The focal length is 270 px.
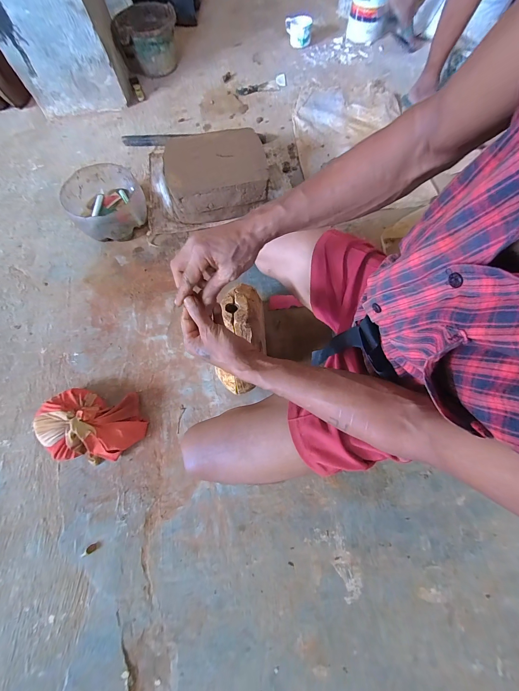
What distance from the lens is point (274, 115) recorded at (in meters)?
1.079

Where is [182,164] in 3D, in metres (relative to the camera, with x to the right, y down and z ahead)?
(-0.232, -0.545, 0.797)

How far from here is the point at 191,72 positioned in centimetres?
117.6

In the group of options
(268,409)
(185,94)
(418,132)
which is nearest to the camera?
(418,132)

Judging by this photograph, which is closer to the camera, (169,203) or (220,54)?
(169,203)

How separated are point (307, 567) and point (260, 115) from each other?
1.522 meters

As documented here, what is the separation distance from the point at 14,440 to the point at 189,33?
1.931 metres

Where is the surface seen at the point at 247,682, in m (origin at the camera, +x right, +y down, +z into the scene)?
(-0.024, 0.666, 0.523)

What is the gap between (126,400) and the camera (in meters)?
0.698

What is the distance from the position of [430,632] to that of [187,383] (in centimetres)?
77.1

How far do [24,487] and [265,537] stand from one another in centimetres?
59.9

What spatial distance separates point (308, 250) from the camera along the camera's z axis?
22.06 inches

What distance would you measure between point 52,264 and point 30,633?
0.954 metres

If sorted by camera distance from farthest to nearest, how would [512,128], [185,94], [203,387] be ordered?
[185,94], [203,387], [512,128]

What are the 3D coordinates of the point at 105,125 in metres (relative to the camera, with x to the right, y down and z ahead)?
(-0.638, -0.915, 1.102)

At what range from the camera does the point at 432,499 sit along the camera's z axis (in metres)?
0.641

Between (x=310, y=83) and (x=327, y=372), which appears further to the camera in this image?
(x=310, y=83)

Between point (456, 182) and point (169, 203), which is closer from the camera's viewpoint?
point (456, 182)

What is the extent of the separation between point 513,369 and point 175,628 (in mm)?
770

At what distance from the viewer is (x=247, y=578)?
1.907 ft

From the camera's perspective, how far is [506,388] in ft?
0.588

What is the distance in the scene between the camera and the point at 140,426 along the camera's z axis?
68.9 cm

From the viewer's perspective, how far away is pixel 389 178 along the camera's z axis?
32.9 centimetres
